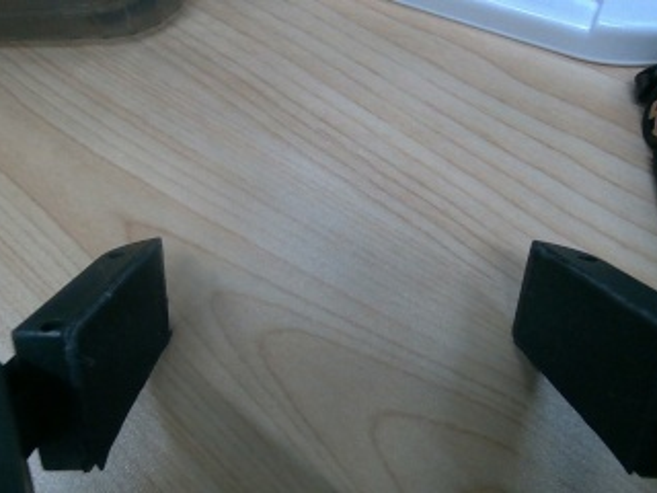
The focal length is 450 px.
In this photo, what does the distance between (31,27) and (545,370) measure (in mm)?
179

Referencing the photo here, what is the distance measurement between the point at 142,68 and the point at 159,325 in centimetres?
9.2

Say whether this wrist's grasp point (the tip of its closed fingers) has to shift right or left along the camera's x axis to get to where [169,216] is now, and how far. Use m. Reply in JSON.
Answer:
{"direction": "left", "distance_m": 0.042}

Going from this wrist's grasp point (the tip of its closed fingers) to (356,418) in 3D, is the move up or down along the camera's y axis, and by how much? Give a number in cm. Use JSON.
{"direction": "down", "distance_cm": 2.9}

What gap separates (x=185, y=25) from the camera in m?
0.15

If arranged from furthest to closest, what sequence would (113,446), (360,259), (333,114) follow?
(333,114), (360,259), (113,446)

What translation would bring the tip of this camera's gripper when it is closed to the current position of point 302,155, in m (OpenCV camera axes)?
(-0.008, -0.032, 0.012)

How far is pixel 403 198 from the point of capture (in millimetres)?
120

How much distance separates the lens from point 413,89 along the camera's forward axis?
139 millimetres

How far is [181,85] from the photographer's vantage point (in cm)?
13.5

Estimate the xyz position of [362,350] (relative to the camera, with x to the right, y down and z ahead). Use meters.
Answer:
(0.007, 0.023, 0.100)

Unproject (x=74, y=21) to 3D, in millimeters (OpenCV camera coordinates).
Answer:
(-85, -76, 143)

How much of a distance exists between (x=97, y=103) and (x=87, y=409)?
10.3 centimetres

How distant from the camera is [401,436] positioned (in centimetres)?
9.3

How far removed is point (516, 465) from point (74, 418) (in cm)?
8.2

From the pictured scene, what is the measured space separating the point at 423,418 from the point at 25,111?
0.14m

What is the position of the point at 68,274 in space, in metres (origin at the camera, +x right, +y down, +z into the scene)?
(-0.063, 0.007, 0.104)

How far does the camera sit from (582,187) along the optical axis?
12.5cm

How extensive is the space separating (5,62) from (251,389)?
0.13 m

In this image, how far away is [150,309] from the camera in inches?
3.11

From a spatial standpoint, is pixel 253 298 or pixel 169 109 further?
pixel 169 109

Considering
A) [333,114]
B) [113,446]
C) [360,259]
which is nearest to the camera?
[113,446]

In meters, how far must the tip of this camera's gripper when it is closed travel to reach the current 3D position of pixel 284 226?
0.02

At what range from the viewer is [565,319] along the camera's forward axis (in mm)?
79

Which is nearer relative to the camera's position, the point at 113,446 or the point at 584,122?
the point at 113,446

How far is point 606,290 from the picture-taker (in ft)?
0.23

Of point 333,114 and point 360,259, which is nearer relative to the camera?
point 360,259
